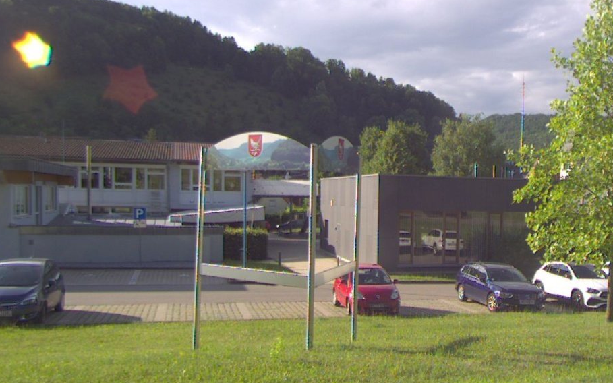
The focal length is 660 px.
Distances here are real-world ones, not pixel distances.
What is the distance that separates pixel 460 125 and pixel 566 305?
57919mm

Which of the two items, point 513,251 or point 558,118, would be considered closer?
point 558,118

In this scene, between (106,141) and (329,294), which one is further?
(106,141)

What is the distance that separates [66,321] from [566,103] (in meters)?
13.4

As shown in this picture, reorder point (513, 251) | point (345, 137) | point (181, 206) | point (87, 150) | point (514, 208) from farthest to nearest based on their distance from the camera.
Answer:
point (181, 206) > point (87, 150) > point (514, 208) > point (513, 251) > point (345, 137)

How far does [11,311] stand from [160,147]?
3675 cm

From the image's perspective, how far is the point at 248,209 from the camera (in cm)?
4602

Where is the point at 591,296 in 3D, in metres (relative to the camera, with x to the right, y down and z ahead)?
(9.76, 3.44, 21.49)

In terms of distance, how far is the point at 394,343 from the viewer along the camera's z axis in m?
10.1

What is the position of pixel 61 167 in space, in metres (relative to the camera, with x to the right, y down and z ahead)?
(-14.13, -1.27, 41.94)

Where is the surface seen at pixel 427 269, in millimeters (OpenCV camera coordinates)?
(6118, 3789, 32977)

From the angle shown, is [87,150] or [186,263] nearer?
[186,263]

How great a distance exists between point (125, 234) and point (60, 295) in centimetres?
1335

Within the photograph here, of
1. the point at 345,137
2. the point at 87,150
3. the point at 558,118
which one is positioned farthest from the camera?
the point at 87,150

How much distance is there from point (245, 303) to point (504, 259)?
1667cm

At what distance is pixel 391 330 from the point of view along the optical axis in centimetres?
1308

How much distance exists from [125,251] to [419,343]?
27.2 metres

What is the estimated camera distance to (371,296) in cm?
1992

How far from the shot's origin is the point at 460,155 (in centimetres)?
7749

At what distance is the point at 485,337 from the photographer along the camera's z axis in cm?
1054

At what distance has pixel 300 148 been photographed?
10609mm

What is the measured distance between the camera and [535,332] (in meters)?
10.9

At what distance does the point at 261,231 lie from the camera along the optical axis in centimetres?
4315
